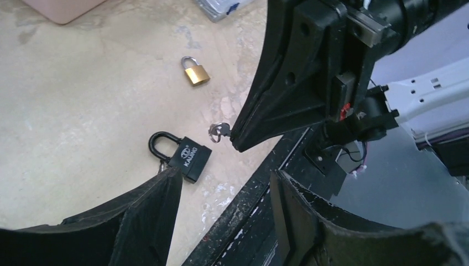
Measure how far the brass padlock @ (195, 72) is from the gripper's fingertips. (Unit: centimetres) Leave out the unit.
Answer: 30.7
